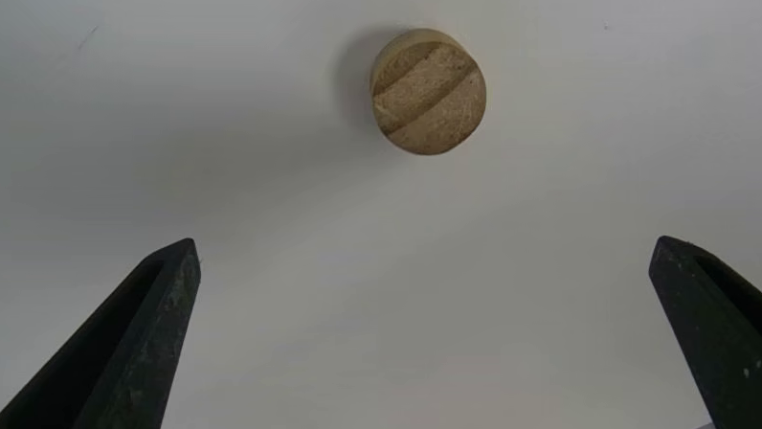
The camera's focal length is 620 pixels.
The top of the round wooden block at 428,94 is 2.1 centimeters above the table.
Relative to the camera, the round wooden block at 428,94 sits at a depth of 17.2 centimeters.
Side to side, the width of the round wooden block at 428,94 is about 3.3 centimeters.
